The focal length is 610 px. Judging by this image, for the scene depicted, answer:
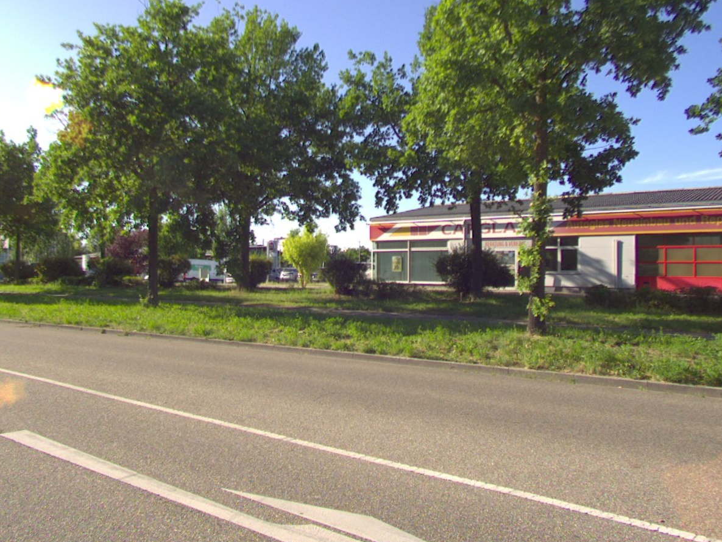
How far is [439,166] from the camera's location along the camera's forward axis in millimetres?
19307

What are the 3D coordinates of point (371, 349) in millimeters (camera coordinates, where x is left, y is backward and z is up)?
(-183, -11862, -1461)

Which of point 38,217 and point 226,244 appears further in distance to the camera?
point 38,217

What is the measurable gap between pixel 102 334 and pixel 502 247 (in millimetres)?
22661

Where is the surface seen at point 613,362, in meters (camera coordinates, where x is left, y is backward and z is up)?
(-3.92, -9.99, -1.38)

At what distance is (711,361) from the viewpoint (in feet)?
31.6

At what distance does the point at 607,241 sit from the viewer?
30288 millimetres

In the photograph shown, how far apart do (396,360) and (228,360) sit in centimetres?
311

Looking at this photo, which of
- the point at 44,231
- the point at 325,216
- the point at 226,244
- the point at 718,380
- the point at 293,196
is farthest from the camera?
the point at 44,231

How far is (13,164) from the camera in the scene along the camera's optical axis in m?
25.8

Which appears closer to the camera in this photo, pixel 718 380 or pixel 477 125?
pixel 718 380

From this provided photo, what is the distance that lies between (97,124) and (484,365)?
12.2m

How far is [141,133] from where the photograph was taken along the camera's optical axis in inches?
634

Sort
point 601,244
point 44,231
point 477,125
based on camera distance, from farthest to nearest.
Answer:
point 44,231, point 601,244, point 477,125

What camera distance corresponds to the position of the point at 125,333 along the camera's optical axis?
50.4 feet

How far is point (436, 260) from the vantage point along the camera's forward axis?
76.9ft

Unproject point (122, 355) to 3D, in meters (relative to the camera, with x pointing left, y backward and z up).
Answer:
(4.64, -11.45, -1.60)

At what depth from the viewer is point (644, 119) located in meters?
11.5

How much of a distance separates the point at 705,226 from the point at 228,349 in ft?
77.7

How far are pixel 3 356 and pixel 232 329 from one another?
5.11 m

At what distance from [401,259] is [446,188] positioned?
14676 mm

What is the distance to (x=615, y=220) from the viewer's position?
30.0 meters

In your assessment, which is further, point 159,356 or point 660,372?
point 159,356
